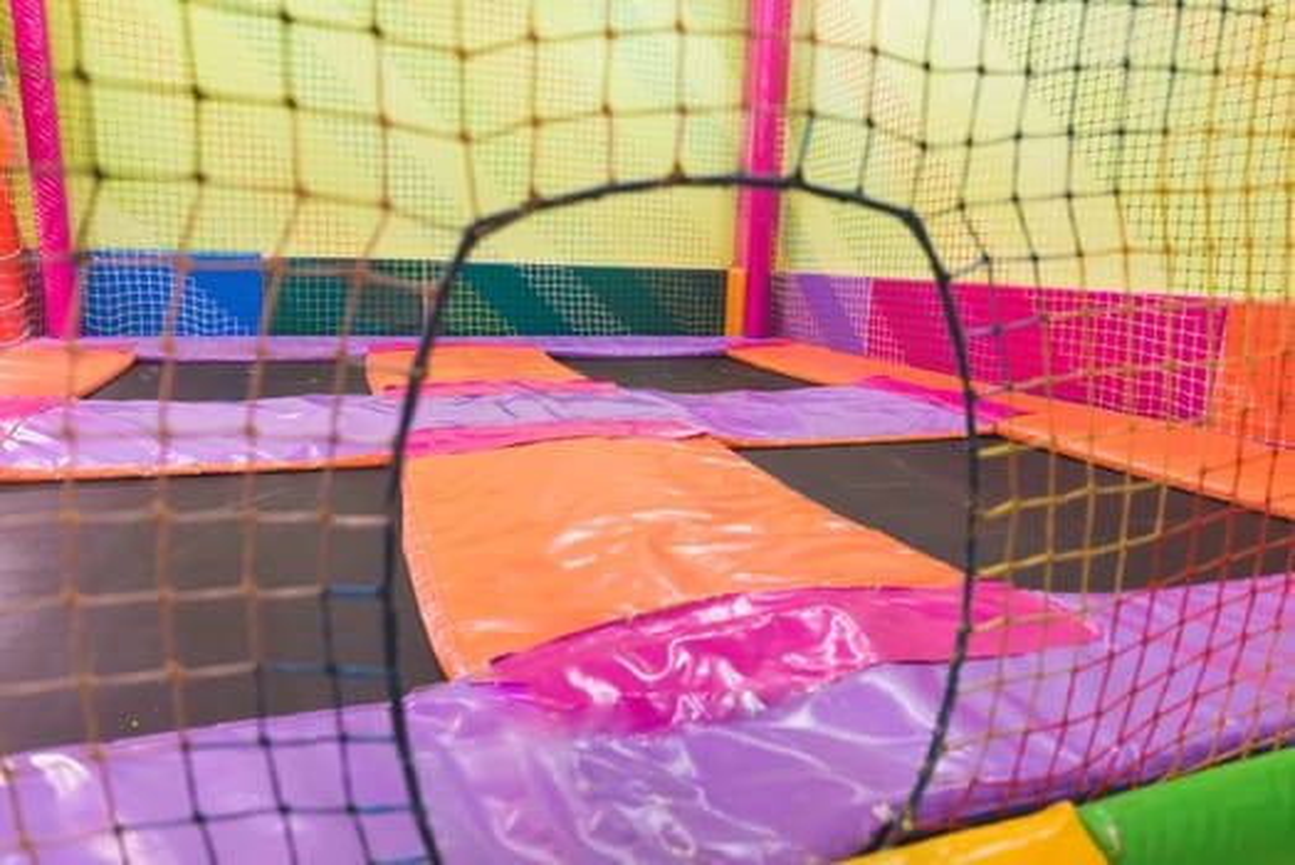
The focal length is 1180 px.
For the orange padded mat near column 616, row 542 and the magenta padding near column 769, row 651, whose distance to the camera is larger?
The orange padded mat

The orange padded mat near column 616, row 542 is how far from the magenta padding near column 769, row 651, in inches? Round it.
16 inches

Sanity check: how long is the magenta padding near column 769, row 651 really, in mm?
788 millimeters

